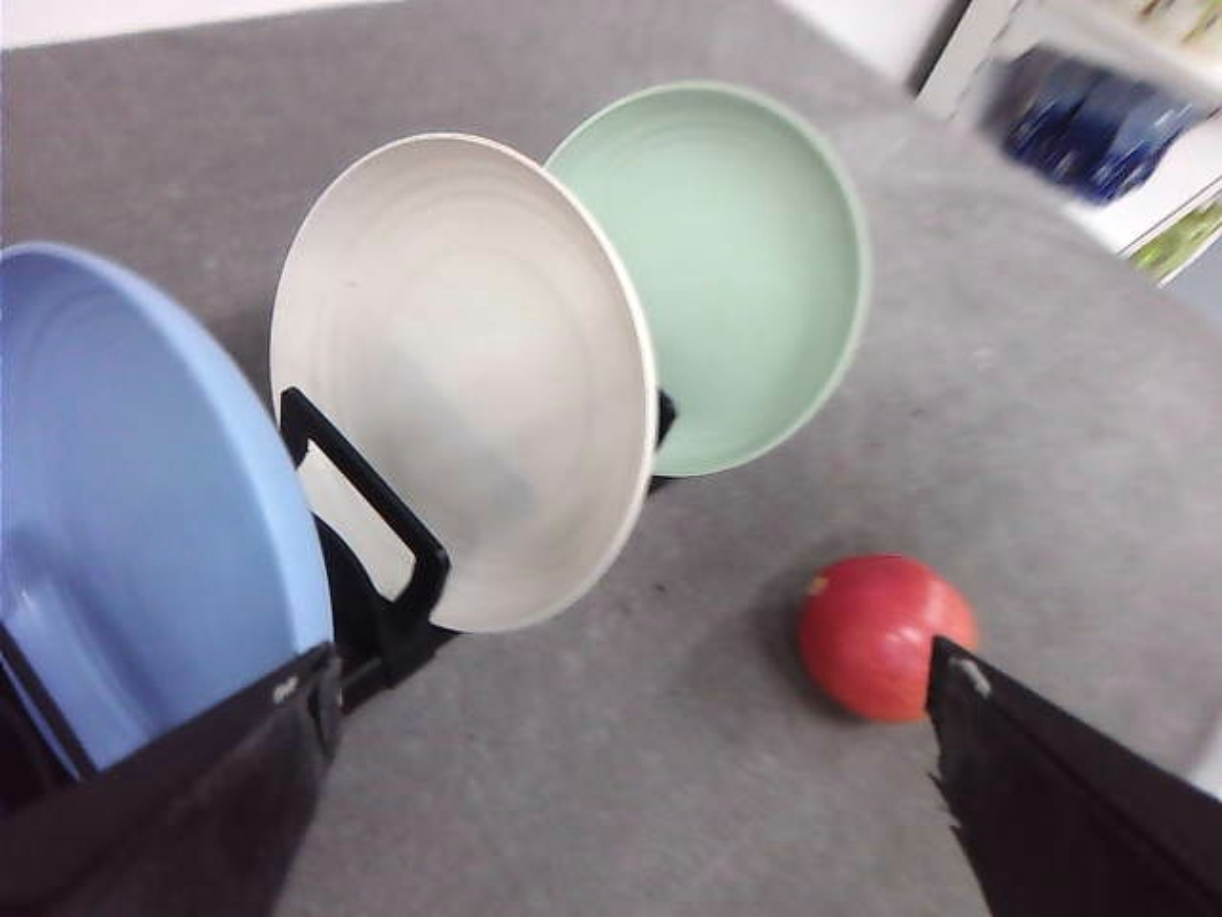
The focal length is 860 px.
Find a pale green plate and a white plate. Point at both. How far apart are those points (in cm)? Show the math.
Pale green plate: pixel (728, 211), depth ≈ 47.1 cm
White plate: pixel (461, 323), depth ≈ 40.3 cm
Difference in the image plane ≈ 15.0 cm
Depth difference = 47.1 − 40.3 = 6.8 cm
Total distance = √(difference in the image plane² + depth difference²) = √(15.0² + 6.8²) = 16.5 cm
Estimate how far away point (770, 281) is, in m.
0.469
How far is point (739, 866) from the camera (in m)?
0.398
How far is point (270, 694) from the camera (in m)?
0.106
